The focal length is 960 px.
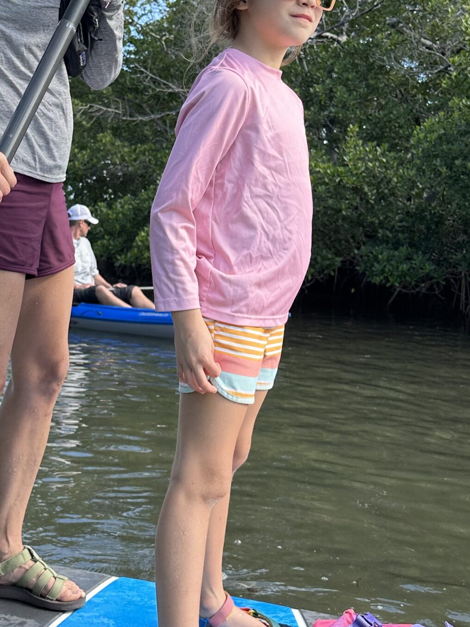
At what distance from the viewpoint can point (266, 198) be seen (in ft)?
7.23

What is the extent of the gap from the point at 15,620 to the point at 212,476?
885 millimetres

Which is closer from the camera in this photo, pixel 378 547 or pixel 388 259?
pixel 378 547

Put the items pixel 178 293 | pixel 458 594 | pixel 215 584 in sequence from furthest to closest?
pixel 458 594, pixel 215 584, pixel 178 293

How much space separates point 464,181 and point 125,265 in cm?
1029

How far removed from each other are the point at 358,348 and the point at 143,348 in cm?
303

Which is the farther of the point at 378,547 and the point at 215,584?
the point at 378,547

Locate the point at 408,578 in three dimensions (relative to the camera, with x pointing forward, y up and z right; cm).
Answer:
(427, -113, 75)

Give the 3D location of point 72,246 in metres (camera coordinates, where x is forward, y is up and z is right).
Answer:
(2.66, 0.19, -0.45)

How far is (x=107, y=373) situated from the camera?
9.60 meters

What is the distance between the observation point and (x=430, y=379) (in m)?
10.3

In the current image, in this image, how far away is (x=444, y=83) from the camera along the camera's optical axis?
16157mm

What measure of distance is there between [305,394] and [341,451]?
223 centimetres

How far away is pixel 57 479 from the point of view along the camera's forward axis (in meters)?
5.50

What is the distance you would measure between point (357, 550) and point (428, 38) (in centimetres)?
1547

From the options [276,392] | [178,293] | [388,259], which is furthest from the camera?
[388,259]

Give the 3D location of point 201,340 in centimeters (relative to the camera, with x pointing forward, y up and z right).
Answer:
(206, -6, -7)

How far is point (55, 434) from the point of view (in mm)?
6716

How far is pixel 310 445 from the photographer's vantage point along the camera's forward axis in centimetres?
667

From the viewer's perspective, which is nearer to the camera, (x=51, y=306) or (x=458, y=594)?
(x=51, y=306)

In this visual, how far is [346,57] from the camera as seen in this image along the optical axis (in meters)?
18.9

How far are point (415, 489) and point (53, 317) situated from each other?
3595 mm

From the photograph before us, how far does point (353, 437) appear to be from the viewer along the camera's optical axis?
7.02 m
